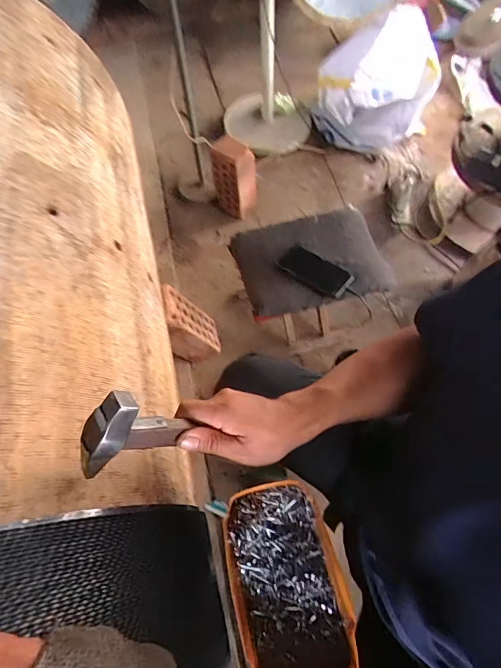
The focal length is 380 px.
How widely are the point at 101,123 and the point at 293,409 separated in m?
0.601

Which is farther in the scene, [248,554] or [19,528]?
[248,554]

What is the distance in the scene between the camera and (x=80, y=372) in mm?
388

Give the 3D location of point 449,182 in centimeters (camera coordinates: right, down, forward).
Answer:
(66.8, -50.6, 128.8)

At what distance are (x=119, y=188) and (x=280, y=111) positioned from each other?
3.316 feet

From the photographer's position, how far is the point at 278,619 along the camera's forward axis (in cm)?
43.1

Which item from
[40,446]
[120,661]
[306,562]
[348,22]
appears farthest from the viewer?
[348,22]

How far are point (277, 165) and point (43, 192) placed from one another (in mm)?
1061

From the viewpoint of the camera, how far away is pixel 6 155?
46.4 centimetres

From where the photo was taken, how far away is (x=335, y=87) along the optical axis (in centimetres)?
145.5

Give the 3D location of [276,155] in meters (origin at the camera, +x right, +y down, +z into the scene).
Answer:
(0.093, -0.637, 1.375)

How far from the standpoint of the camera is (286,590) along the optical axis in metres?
0.450

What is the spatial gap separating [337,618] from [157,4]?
206.2cm

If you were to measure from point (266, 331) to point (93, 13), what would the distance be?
1532 millimetres

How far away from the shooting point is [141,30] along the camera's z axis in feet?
5.386

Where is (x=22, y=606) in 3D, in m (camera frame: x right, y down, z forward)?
(-0.157, 0.188, 0.260)

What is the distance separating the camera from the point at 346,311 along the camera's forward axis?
1040 mm

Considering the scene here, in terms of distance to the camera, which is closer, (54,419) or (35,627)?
(35,627)

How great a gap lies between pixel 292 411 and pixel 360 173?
3.912 ft

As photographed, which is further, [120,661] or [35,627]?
[35,627]

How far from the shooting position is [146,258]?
640 mm

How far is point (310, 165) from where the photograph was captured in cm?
136.2

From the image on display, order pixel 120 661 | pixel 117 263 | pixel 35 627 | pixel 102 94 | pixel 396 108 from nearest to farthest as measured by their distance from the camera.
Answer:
pixel 120 661, pixel 35 627, pixel 117 263, pixel 102 94, pixel 396 108
